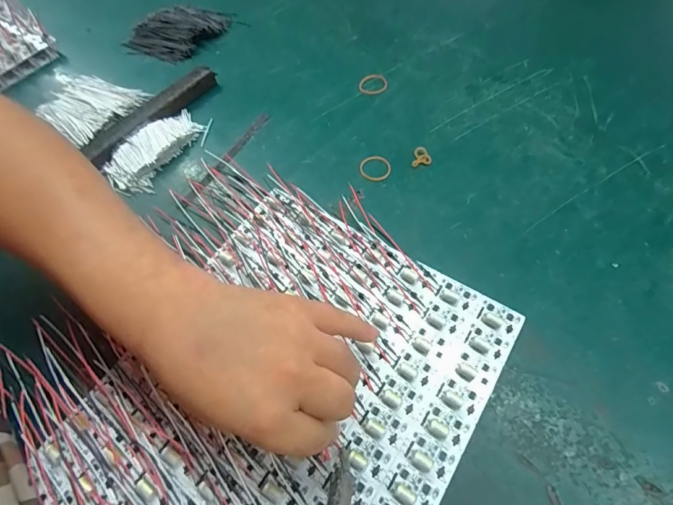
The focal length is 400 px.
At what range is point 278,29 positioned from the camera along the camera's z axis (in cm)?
51.9

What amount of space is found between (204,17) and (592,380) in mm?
579

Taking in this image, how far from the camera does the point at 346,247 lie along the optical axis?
34.3 centimetres

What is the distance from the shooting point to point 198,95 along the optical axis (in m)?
0.453

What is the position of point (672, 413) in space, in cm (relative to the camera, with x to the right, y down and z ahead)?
(22.2, 10.7, 26.5)

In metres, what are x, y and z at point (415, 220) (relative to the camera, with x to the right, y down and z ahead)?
(0.070, -0.029, 0.355)

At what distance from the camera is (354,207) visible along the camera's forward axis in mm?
370

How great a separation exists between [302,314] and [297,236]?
5.20 inches

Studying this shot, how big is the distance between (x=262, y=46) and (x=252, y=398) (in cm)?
45.0

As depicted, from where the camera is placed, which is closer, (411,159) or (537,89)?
(411,159)

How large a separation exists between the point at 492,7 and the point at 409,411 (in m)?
0.499

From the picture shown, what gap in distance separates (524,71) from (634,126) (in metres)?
0.125

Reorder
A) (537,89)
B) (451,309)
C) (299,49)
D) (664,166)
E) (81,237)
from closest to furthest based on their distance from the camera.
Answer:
1. (81,237)
2. (451,309)
3. (664,166)
4. (537,89)
5. (299,49)

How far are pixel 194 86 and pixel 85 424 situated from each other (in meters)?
0.349

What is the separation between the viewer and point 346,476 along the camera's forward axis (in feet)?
0.745

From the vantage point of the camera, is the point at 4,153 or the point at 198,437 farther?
the point at 198,437

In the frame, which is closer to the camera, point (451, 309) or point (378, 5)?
point (451, 309)

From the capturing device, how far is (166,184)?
0.399 metres

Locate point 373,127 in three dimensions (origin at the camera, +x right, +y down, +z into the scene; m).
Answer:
(0.039, -0.130, 0.417)

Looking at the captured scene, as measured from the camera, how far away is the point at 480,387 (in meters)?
0.281

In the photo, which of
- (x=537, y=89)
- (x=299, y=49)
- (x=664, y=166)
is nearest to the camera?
(x=664, y=166)

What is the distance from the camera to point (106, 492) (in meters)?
0.265

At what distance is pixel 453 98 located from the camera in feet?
1.413
